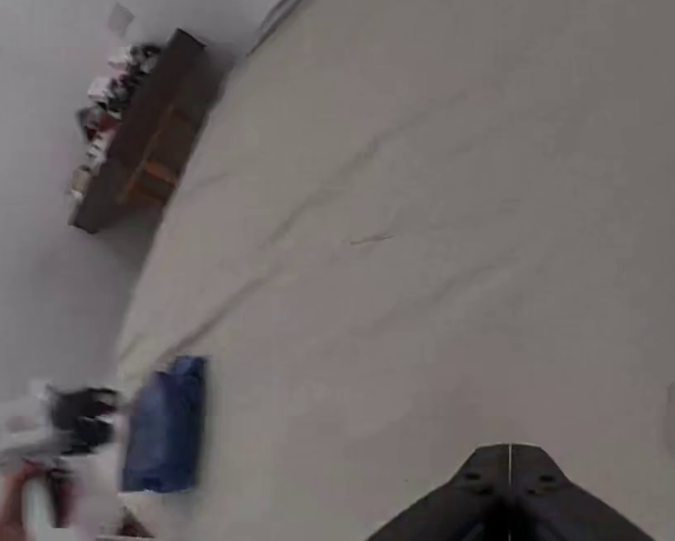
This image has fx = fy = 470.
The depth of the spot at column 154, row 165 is 61.9 inches.
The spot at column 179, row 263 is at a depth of 37.1 inches.
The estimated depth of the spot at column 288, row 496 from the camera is 15.4 inches.
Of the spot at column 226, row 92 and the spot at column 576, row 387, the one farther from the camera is the spot at column 226, row 92.
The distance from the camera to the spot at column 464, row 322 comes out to 12.2 inches.
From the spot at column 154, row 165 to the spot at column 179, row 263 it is 30.9 inches.
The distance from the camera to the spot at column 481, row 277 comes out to 12.3 inches.
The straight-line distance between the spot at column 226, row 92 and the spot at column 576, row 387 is 53.8 inches.
